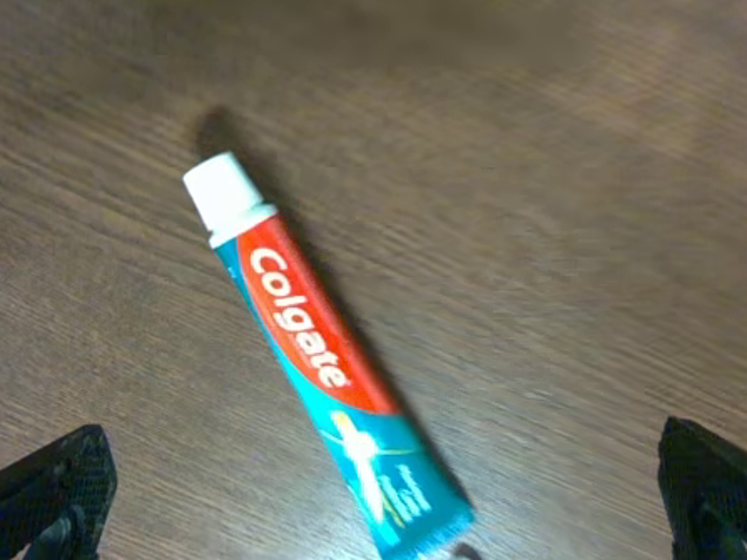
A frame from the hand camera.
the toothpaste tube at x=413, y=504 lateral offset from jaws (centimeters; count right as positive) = +1.3
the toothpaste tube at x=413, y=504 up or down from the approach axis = down
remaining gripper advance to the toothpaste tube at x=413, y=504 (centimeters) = 5.3
